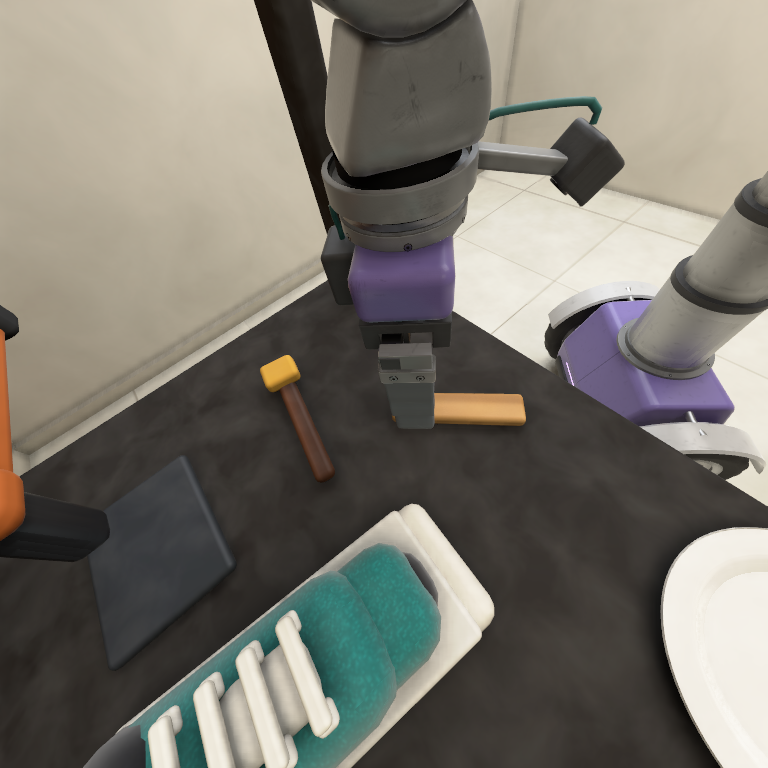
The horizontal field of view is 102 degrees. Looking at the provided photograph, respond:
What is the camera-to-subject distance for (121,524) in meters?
0.30

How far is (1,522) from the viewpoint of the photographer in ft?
0.55

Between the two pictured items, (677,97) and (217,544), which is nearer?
(217,544)

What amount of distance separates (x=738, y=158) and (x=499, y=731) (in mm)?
2236

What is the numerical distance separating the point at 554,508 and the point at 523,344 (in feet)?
3.73

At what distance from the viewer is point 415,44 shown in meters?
0.09

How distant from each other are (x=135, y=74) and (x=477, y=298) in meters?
1.41

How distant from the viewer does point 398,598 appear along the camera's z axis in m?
0.18

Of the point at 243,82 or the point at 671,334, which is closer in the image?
the point at 671,334

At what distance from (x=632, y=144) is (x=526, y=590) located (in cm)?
226.7

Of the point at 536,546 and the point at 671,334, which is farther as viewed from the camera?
the point at 671,334

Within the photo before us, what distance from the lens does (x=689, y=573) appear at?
8.42 inches

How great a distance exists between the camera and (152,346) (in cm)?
142.2

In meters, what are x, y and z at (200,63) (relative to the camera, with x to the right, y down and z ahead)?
(-0.597, -1.042, 1.004)

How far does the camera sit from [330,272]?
0.17 metres

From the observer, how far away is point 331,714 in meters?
0.14

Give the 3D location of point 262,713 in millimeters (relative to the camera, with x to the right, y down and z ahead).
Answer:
(-54, 145, 136)

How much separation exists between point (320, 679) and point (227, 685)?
2.01 inches

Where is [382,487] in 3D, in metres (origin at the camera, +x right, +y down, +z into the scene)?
(-0.001, 0.097, 0.289)

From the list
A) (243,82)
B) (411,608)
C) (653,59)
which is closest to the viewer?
(411,608)

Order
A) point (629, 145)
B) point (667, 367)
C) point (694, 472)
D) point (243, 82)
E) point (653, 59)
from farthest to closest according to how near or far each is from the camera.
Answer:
point (629, 145)
point (653, 59)
point (243, 82)
point (667, 367)
point (694, 472)

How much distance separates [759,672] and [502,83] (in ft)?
8.47

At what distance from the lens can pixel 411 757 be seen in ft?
0.64
